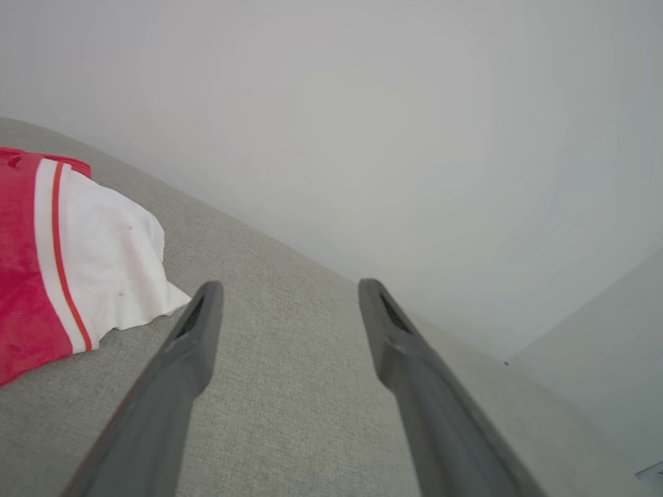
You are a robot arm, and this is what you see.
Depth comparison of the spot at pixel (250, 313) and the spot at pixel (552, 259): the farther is the spot at pixel (552, 259).
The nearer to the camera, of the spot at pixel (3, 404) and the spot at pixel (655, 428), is the spot at pixel (3, 404).
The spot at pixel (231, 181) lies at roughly 21.4 in from the camera.
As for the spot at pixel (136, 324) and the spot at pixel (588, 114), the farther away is the spot at pixel (588, 114).
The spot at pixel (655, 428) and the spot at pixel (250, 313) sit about 54.9 in from each other.
